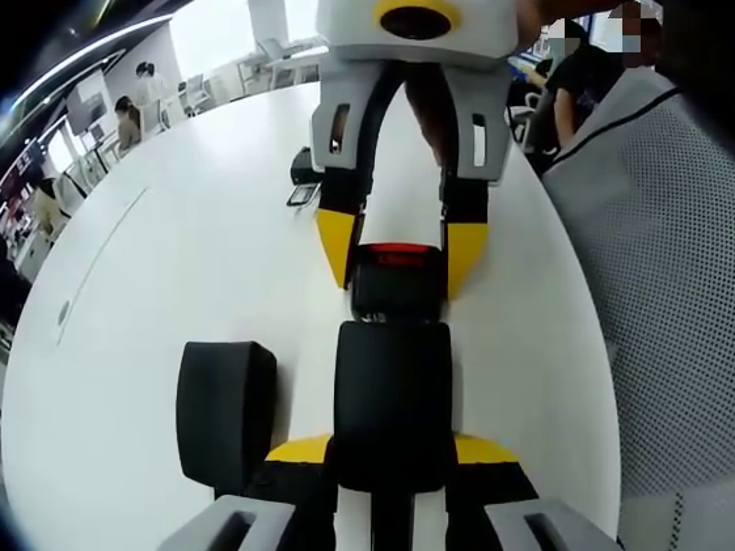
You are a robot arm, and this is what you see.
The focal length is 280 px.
The camera depth at the spot at (236,426) is 10cm.
Of the spot at (592,254) and the spot at (518,149), the one nearer the lens is the spot at (592,254).
The range from the camera to the spot at (159,278) is 20cm.
